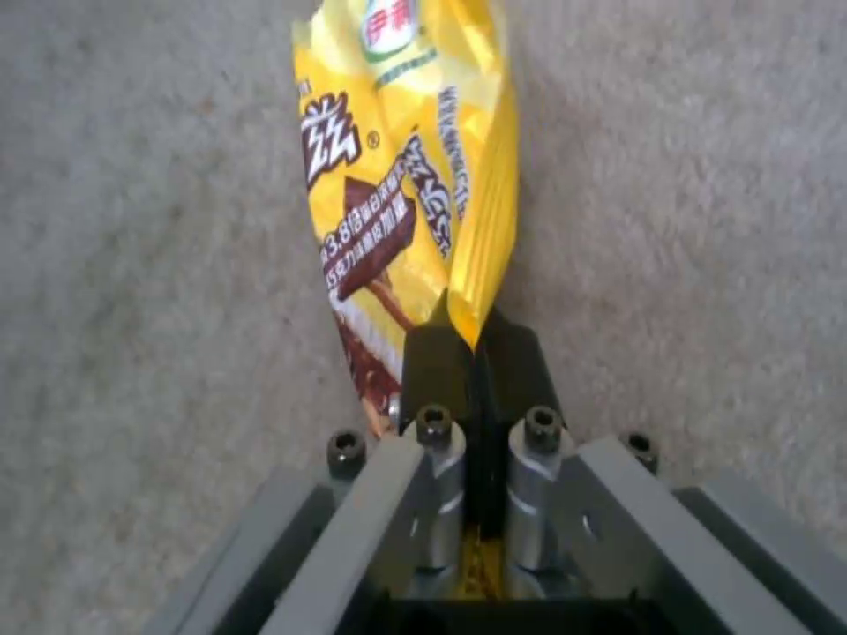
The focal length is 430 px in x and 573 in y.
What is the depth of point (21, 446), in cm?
13.5
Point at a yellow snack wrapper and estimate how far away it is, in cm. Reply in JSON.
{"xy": [410, 115], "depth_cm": 12.1}
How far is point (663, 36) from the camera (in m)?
0.14
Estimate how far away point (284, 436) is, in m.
0.13
